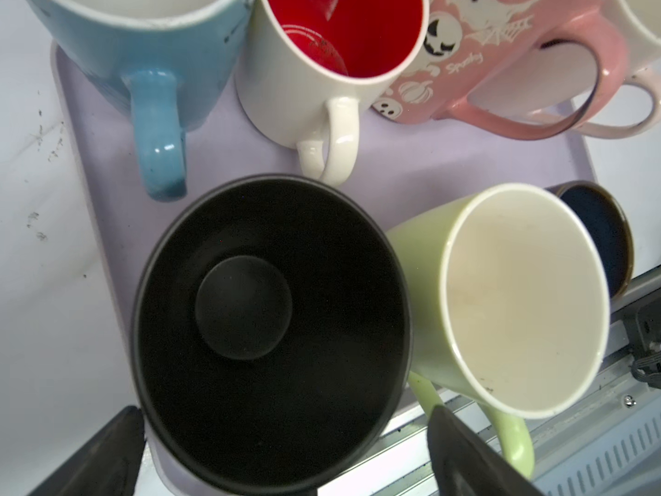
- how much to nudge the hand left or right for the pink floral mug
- 3.7 inches to the right
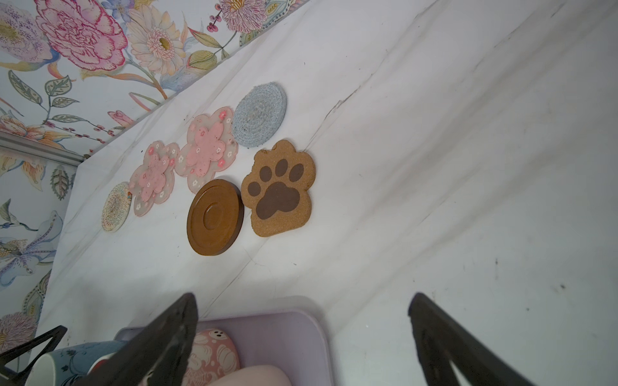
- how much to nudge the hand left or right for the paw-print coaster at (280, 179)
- 1.0 inches to the left
